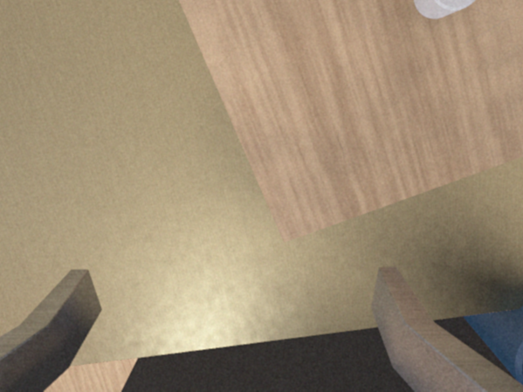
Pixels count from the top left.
### Which is closer to your fingertips, the point at (430, 255) or the point at (347, 255)?
the point at (347, 255)

### In the gripper's own coordinates, how far up or down is the point at (449, 121) from its approach axis? (Unit: cm) A rough figure will do.
up by 1 centimetre

### What's the horizontal offset of the point at (449, 121) from the tool tip in this view? (Unit: cm) A rough figure will do.
right by 13 centimetres

